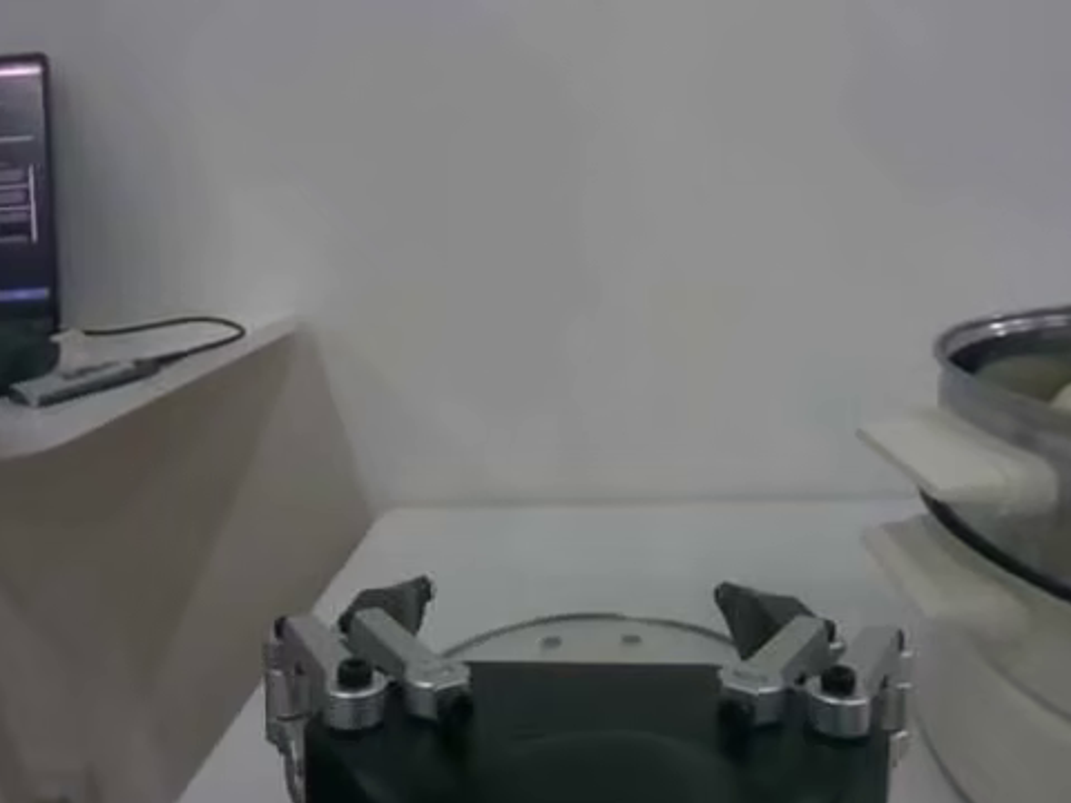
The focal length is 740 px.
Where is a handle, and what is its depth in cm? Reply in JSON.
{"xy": [962, 465], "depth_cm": 29.7}
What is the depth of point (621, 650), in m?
0.49
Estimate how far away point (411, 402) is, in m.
0.73
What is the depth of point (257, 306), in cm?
72.3
